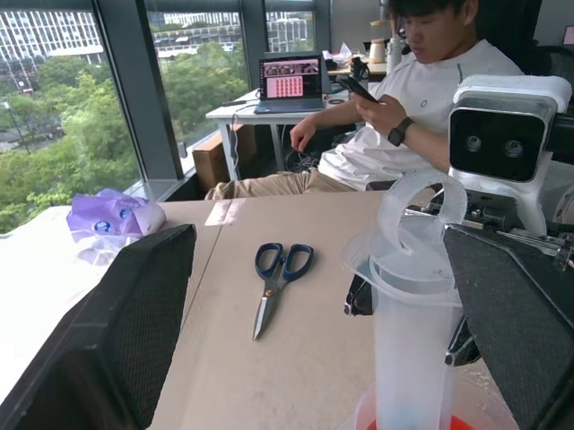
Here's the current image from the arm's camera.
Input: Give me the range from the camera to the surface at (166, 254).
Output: Approximately 8cm.
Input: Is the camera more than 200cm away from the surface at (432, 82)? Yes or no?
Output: No.
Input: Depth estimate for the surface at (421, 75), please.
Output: Approximately 91cm.
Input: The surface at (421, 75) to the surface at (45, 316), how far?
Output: Approximately 93cm.
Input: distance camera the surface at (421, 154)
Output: Approximately 85cm.
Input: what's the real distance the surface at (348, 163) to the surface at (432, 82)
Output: Approximately 29cm.
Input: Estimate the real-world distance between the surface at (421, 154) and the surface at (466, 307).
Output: Approximately 83cm.
